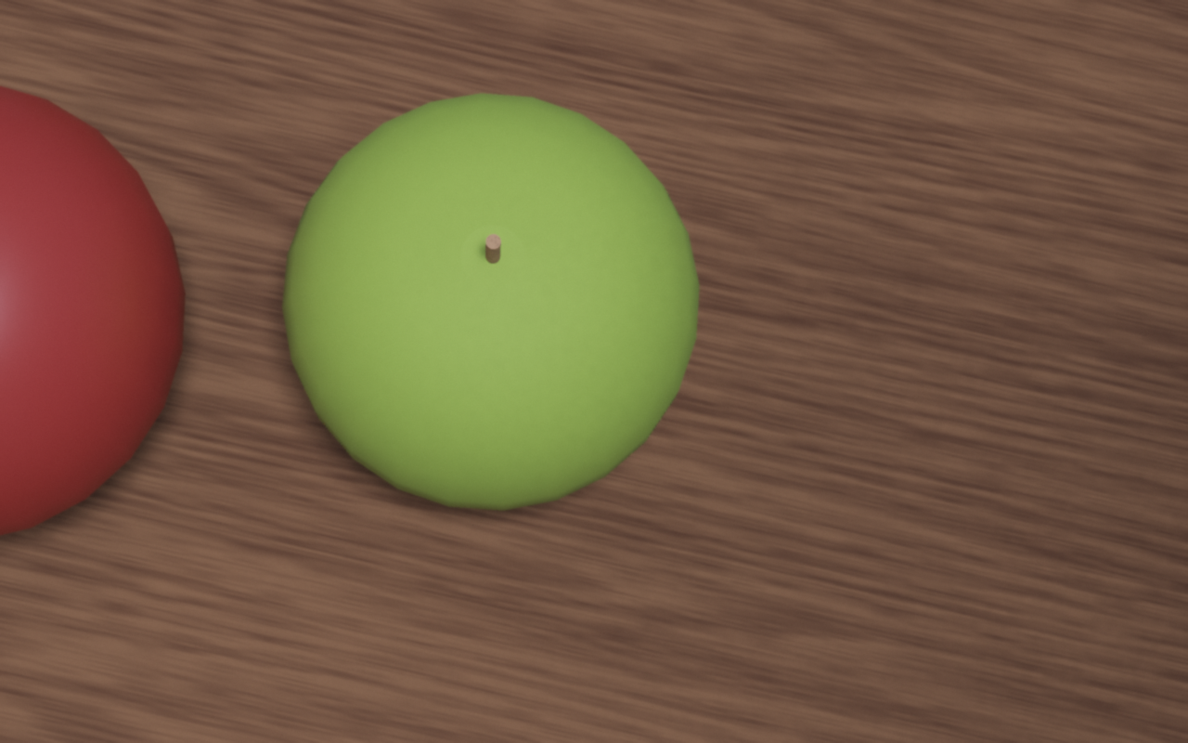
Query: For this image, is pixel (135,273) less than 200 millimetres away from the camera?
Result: nope
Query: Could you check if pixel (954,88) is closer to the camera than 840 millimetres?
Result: yep
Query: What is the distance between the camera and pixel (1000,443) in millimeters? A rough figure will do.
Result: roughly 450 millimetres
